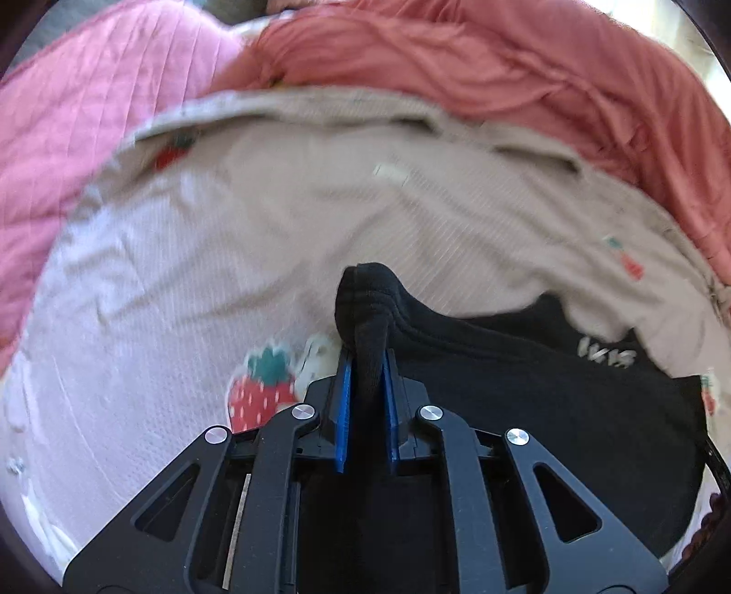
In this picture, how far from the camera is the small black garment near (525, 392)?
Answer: Estimated at 127 millimetres.
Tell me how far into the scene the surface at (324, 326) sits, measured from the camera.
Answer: The surface at (324, 326) sits about 172 millimetres away.
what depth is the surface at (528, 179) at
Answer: The camera is 282 millimetres from the surface at (528, 179).
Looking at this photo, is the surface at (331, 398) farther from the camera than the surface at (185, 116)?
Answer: no
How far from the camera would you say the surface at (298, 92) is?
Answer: About 262 millimetres from the camera.
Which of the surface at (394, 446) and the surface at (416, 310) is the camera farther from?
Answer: Farther: the surface at (416, 310)
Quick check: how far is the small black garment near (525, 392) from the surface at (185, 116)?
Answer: About 396 millimetres apart.
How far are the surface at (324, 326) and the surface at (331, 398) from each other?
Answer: Around 91 millimetres.
